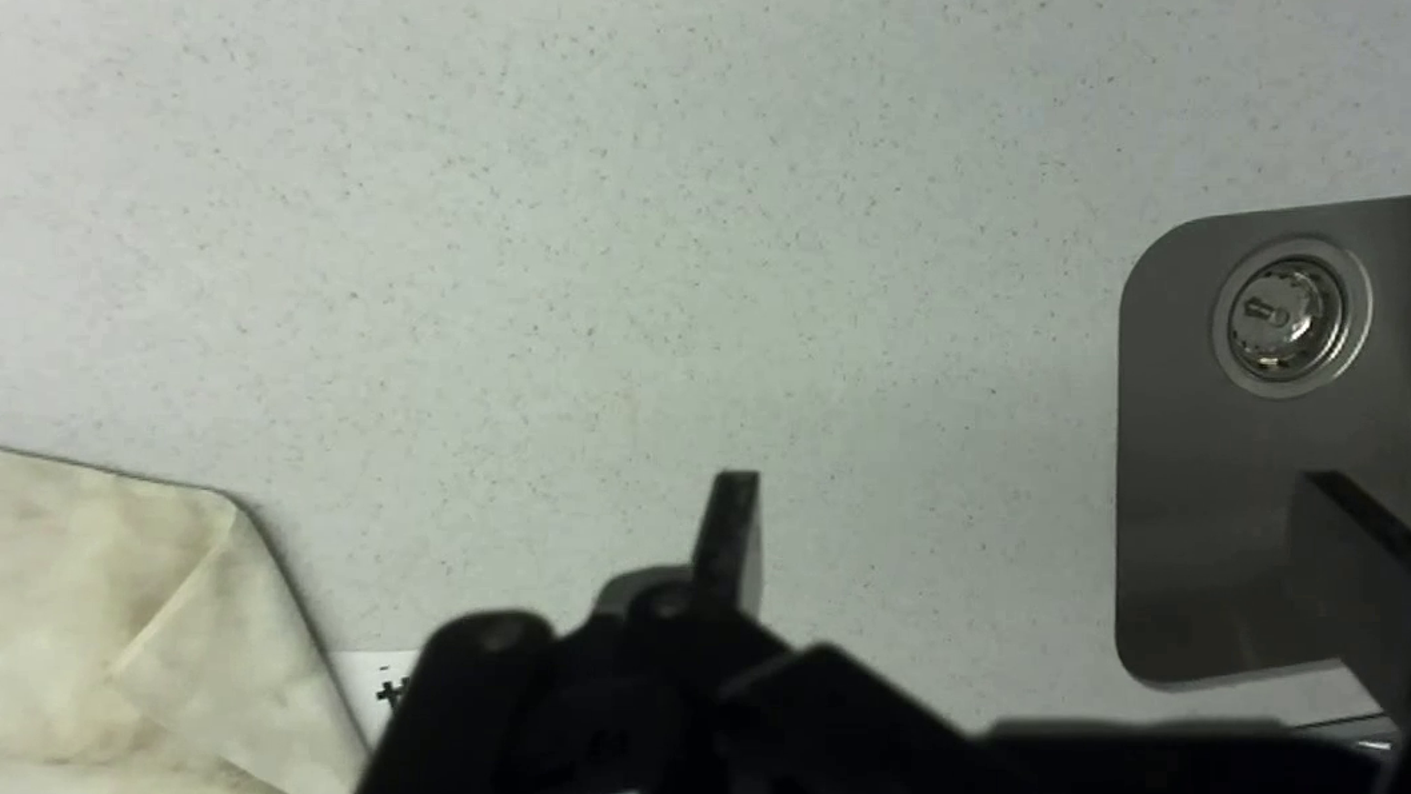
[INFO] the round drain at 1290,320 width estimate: 10.8 centimetres
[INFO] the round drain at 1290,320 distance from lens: 65.2 centimetres
